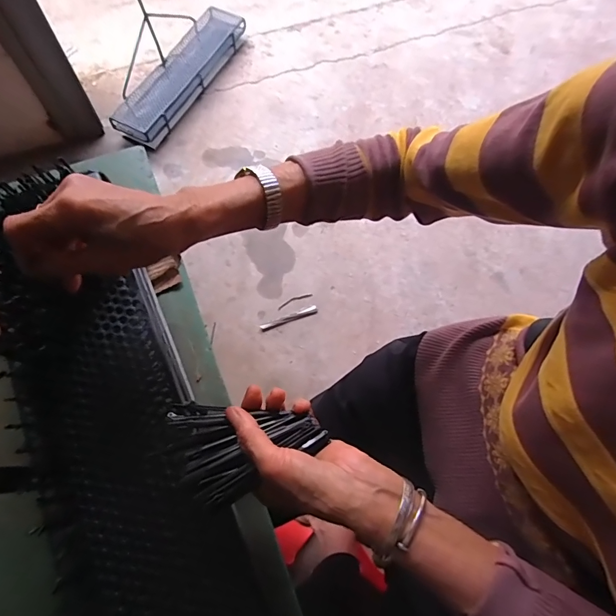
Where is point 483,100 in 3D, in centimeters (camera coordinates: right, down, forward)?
(64.7, -76.7, 153.0)

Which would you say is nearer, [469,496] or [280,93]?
[469,496]

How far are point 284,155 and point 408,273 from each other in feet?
1.885

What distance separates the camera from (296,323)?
1.137 m

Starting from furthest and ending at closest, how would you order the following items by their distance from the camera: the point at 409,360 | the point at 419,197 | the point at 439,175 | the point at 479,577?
the point at 409,360 → the point at 419,197 → the point at 439,175 → the point at 479,577

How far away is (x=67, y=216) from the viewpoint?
270 millimetres

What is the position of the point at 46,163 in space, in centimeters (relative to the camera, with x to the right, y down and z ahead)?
(-89.5, -49.1, 132.9)

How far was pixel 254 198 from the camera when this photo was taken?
0.331 meters

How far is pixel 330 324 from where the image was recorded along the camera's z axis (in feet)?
3.750

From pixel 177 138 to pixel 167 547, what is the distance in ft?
4.419

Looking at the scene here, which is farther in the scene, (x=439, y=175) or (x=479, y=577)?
(x=439, y=175)

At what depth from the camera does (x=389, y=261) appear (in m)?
1.259

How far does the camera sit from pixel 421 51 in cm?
165.2

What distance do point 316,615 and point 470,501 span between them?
33.2 cm

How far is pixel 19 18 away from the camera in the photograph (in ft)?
3.275

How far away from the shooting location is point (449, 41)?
169.6cm

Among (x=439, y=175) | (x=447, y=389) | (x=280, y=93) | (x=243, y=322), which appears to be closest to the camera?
(x=439, y=175)

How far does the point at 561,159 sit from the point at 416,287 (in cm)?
99.0

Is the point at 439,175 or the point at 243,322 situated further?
the point at 243,322

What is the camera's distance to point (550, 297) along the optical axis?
1.166 m

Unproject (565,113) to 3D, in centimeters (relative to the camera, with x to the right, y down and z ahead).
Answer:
(14.5, -11.0, 23.5)

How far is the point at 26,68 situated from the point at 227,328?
2.988 feet

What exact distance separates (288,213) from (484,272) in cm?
101.3
